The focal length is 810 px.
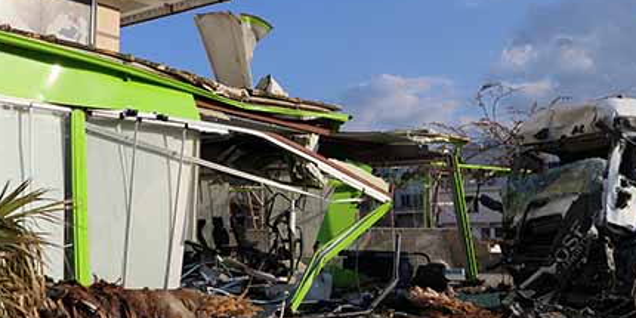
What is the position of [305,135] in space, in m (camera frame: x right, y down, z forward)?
(-0.17, -0.32, 11.03)

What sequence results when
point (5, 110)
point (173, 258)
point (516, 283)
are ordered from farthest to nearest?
point (516, 283)
point (173, 258)
point (5, 110)

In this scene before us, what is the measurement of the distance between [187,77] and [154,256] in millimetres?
2083

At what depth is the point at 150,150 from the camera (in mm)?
8982

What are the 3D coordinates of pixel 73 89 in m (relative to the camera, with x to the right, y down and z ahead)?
(-2.52, -0.72, 8.31)

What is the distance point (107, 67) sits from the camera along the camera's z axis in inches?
338

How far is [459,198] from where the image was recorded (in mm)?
12672

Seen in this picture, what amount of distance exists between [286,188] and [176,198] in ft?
4.66

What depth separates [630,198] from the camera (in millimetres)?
10825

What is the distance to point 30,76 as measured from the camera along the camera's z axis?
7954mm

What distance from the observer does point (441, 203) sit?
2479 cm

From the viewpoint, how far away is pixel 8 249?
3893 mm

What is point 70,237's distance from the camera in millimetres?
8169

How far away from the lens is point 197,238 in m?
13.7

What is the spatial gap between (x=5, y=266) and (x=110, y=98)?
4916 millimetres

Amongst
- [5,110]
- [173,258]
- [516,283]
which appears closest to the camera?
[5,110]

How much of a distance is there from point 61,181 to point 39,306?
4.07 meters

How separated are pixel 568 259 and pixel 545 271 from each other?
1.43 feet

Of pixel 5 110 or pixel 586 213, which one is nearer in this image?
pixel 5 110

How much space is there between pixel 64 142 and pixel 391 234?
10216 millimetres

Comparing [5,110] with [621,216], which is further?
[621,216]

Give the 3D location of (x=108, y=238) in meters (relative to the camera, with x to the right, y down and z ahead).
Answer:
(-2.23, 0.85, 8.59)

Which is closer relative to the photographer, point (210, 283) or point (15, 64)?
point (15, 64)
